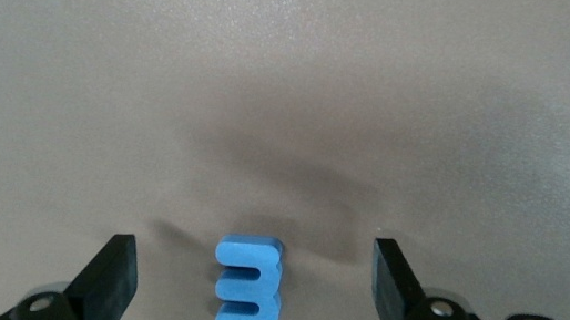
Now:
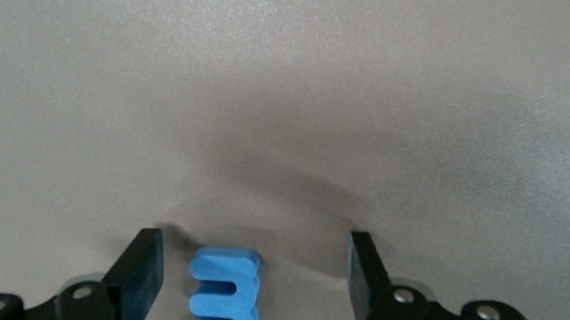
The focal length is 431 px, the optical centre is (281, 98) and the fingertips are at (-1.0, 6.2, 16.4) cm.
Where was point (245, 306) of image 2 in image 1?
[269, 291]
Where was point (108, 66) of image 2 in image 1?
[137, 61]
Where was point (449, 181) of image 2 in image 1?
[467, 173]
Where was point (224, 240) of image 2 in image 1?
[248, 228]
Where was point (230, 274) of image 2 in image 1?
[254, 260]
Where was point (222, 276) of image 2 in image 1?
[246, 262]
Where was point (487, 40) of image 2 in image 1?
[505, 36]
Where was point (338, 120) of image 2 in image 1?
[359, 113]
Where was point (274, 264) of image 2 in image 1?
[296, 252]
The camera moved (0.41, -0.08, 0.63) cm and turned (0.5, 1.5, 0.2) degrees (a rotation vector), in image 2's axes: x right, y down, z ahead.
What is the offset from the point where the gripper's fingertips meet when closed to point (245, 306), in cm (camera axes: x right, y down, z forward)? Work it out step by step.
Same point in image 1: (269, 291)
Lens distortion: small
With the camera's turn undone = (269, 291) rotated by (-0.5, -1.5, -0.2) degrees = (258, 296)
Parallax in x = 258 - 245 = 13 px
Pixels from centre = 258 - 281 = -23 px
Depth = (focal length × move right - pixels from centre × move ahead) / parallax = (431 × 0.41 - (-23) × 0.63) / 13 = (176.71 - (-14.49)) / 13 = 191.2 / 13 = 14.7 cm
Right of the camera = (x - centre x) × depth / focal length = (245 - 281) × 14.7 / 431 = -1.2 cm
Down from the camera = (y - centre y) × depth / focal length = (306 - 98) × 14.7 / 431 = 7.1 cm
From the fingertips = (right, down, depth) - fingertips = (-1.2, 7.1, 14.7) - (-1.0, 6.2, 16.4) = (-0.2, 0.9, -1.7) cm
Would the fingertips close on that exact spot? yes
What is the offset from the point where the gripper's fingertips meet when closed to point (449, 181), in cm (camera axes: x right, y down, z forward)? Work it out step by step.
Same point in image 1: (467, 173)
Lens distortion: small
With the camera's turn undone = (467, 173) rotated by (-0.5, -1.5, -0.2) degrees = (454, 175)
Parallax in y = 175 - 181 = -6 px, too small to triangulate
Estimated depth ≈ 15.1 cm
Right of the camera = (x - centre x) × depth / focal length = (449 - 281) × 15.1 / 431 = 5.9 cm
Down from the camera = (y - centre y) × depth / focal length = (181 - 98) × 15.1 / 431 = 2.9 cm
From the fingertips = (right, down, depth) - fingertips = (5.9, 2.9, 15.1) - (-1.0, 6.2, 16.4) = (6.9, -3.3, -1.3) cm
Would the fingertips close on that exact spot? no
